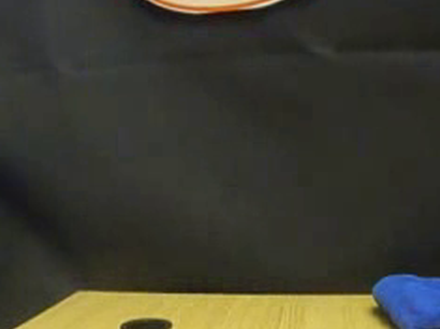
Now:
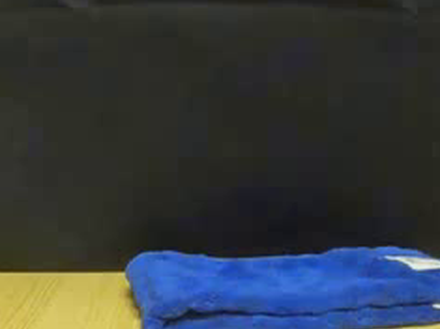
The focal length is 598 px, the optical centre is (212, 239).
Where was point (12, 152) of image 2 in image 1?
[264, 183]
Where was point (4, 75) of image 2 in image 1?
[257, 112]
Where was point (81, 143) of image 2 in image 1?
[330, 175]
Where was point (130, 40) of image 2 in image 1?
[373, 82]
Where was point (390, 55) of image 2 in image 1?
out of view
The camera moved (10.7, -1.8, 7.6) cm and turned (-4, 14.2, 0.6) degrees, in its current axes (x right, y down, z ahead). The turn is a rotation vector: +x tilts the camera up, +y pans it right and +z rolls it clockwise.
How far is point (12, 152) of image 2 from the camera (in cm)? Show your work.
In image 1: (264, 183)
Lens distortion: too large to triangulate
Depth by eye ≈ 63.8 cm
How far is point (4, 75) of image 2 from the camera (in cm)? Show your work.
In image 1: (257, 112)
Lens distortion: too large to triangulate
Depth by eye ≈ 61.1 cm
